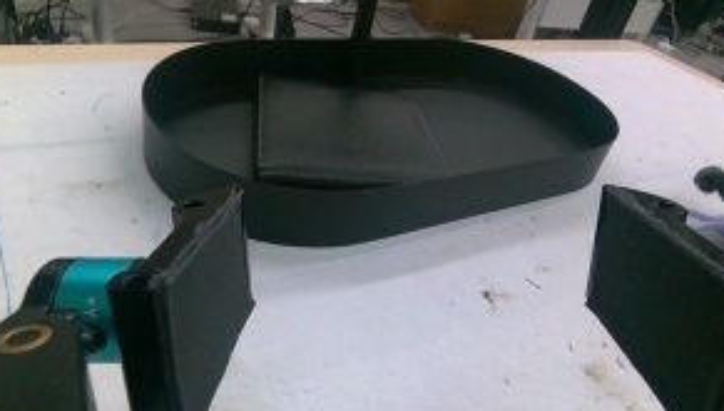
Please tell me whether point 33,85 or point 426,6 is farther from the camera.
Point 426,6.

How far into the scene is point 456,70, counting from the camera?
Approximately 41.2 cm.

What's the depth to point 424,409?
Approximately 18.1 cm.

Compare the depth of point 595,8 and point 257,215. Which is farther?
Point 595,8.

Camera distance of point 366,352?
Approximately 19.6 cm.

